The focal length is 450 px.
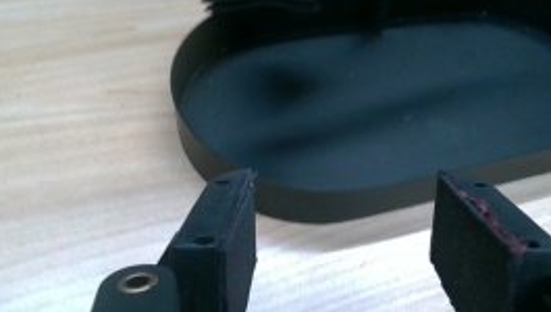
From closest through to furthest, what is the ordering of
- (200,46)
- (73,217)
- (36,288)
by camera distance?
(36,288)
(73,217)
(200,46)

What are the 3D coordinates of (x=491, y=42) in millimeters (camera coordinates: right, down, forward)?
(159, -83, 326)

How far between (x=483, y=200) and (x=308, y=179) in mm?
154

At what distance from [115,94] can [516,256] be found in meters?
0.25

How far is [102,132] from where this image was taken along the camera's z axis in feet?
0.82

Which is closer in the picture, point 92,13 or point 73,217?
point 73,217

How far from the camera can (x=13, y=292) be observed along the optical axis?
0.629 ft

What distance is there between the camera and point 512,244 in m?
0.07

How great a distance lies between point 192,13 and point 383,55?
136 mm

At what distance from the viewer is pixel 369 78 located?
0.955ft

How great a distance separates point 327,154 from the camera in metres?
0.25

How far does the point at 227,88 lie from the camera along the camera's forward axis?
0.28 m

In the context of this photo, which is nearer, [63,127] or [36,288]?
[36,288]

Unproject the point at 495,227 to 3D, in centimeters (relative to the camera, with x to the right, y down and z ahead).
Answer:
(3.8, 1.2, 7.5)

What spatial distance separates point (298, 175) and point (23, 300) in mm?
136

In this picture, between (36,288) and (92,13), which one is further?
(92,13)

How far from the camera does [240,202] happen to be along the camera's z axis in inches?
3.48

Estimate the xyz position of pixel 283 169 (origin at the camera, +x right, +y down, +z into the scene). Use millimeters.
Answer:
(5, 7, 240)

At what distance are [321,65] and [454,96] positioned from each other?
88 mm

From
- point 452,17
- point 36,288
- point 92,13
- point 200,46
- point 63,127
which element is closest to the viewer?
point 36,288

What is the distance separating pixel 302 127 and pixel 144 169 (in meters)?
0.09

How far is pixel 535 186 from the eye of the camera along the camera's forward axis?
0.812 ft

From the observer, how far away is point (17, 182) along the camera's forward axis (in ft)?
0.74
